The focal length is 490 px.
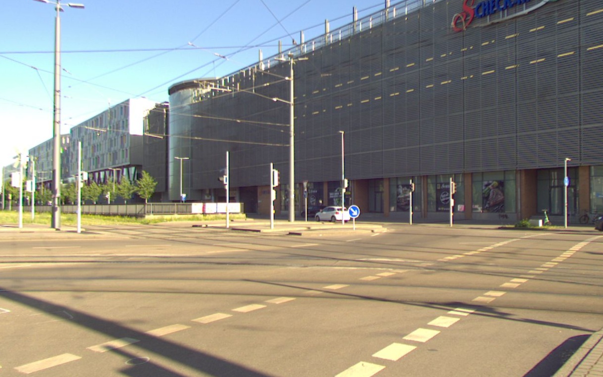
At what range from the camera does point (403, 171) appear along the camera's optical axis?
176 ft

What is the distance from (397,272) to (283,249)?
20.8 ft

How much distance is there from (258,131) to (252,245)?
198 ft

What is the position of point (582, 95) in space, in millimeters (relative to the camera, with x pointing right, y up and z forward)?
(22536, 7240, 39110)

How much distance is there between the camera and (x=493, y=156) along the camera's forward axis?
45.3m

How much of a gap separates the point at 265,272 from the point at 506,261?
627cm

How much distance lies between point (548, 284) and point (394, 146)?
4633cm

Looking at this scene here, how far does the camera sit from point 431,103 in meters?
51.1

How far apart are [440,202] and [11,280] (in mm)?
45030

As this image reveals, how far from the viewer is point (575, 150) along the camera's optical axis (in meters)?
39.4

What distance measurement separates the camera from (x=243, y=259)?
13.3 m

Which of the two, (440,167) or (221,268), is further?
(440,167)

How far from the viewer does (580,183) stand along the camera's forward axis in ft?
129

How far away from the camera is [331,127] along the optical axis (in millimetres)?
63380

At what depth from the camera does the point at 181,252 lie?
15145 mm

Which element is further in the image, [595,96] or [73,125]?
[595,96]

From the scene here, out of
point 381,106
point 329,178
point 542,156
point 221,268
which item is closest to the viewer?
point 221,268

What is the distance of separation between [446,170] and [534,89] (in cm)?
1095

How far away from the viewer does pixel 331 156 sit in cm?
6276

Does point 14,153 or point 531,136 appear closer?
point 14,153

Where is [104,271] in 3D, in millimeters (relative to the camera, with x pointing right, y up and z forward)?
(-4279, -1761, 10790)

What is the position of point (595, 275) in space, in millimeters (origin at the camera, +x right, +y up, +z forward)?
(6007, -1723, 9943)

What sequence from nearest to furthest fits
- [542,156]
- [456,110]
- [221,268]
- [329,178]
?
[221,268] → [542,156] → [456,110] → [329,178]
